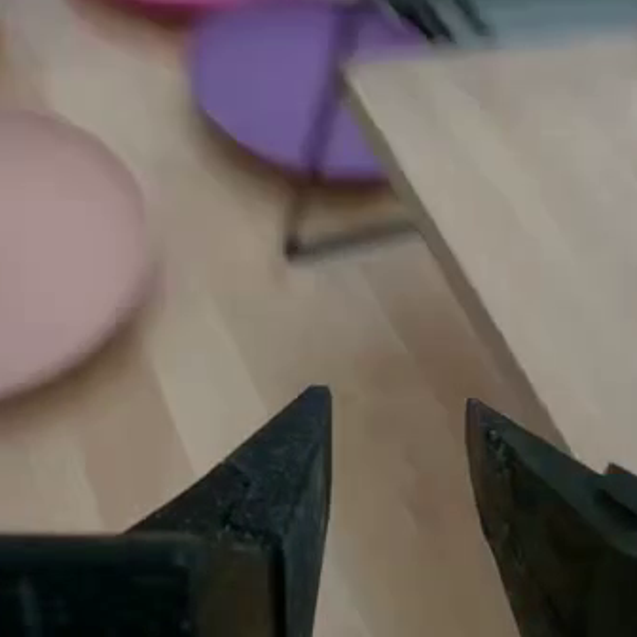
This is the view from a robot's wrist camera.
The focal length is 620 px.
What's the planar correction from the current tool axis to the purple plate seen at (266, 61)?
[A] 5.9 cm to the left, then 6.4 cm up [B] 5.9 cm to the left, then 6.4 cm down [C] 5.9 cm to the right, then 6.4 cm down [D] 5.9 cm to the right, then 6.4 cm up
A
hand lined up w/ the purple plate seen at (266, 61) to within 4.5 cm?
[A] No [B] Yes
A
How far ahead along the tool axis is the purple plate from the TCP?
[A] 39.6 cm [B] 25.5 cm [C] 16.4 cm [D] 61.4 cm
A
